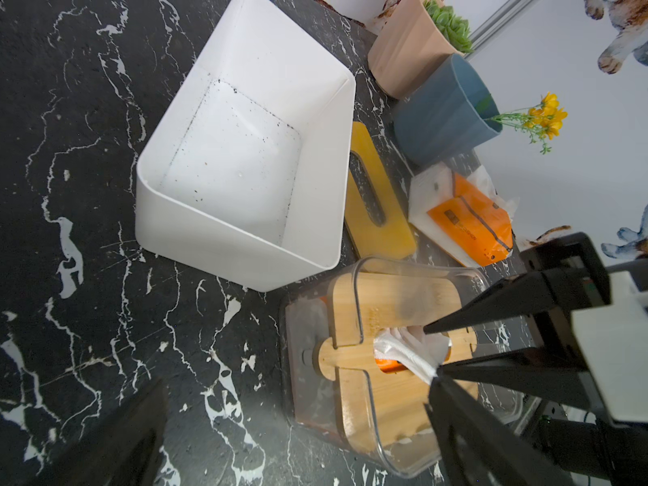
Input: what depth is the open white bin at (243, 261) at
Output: 18.3 cm.
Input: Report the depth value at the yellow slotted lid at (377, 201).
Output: 39.4 cm.
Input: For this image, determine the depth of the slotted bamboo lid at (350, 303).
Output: 19.1 cm.
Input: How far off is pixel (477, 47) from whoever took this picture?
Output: 74.3 cm.
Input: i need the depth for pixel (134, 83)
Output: 22.6 cm.
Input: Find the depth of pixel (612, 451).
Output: 40.1 cm.
